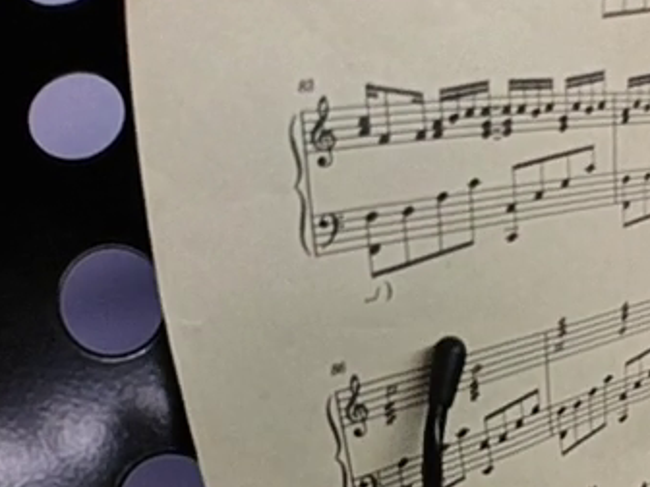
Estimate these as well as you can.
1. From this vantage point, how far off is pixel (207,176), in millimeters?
99 mm.
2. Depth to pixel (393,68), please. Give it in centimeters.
10.4 cm.
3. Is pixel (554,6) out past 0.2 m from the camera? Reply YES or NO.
NO.
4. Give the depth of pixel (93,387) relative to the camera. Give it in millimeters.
133 mm.
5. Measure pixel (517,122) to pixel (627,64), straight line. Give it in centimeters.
2.9 cm.
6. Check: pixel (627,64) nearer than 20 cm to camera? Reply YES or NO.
YES.
